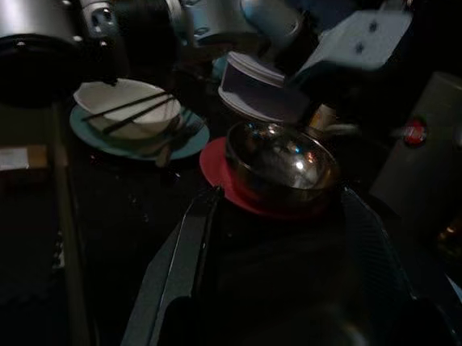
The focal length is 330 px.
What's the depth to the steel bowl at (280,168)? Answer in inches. 19.8in.
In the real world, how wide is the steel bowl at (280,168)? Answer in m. Something like 0.164m.
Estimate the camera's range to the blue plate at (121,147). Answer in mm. The camera is 486mm from the blue plate at (121,147).
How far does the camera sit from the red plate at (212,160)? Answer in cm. Maybe 52.5cm.
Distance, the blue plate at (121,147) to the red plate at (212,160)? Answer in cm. Best guess: 13.8cm.
